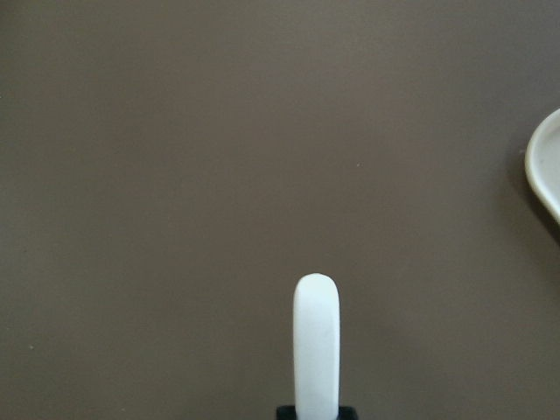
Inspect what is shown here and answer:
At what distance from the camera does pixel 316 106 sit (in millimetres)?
279

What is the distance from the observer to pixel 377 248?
0.260 metres

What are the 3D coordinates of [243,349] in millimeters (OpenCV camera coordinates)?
(-26, 97, 279)

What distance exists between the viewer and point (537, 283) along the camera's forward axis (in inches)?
9.24

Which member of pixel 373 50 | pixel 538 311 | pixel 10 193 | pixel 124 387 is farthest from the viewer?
pixel 10 193

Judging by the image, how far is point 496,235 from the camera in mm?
242

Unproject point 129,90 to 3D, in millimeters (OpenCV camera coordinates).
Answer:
(-120, -94, 321)

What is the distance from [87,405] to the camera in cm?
30.9

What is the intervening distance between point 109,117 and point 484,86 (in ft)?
0.896

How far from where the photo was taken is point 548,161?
0.234 metres

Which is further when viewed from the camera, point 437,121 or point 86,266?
point 86,266

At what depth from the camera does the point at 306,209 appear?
0.901ft

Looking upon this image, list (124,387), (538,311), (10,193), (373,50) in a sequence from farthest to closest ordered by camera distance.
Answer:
(10,193) > (124,387) > (373,50) > (538,311)

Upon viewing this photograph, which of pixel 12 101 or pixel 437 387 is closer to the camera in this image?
pixel 437 387

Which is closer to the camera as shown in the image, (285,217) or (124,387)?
(285,217)

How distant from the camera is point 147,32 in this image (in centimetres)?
32.0

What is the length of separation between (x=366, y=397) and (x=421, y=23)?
0.799 feet

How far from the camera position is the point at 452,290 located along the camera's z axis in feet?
0.809

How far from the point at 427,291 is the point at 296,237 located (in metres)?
0.090

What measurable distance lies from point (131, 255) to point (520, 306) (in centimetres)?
26.5

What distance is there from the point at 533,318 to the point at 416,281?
0.221ft

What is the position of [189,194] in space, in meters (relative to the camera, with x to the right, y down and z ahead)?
(-0.068, -0.010, 0.299)

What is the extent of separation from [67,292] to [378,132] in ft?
0.877
